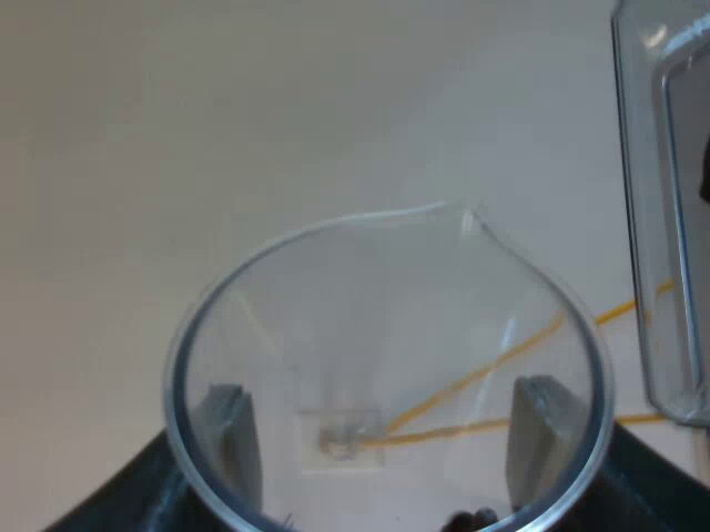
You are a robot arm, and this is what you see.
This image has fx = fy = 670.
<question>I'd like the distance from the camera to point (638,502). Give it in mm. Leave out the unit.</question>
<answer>76</answer>
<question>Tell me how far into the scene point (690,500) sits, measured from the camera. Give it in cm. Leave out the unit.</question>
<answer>7.6</answer>
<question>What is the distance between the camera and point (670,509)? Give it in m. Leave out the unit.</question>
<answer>0.074</answer>
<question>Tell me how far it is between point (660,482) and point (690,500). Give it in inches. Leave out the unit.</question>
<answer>0.2</answer>
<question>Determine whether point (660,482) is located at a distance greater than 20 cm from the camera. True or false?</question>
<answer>False</answer>
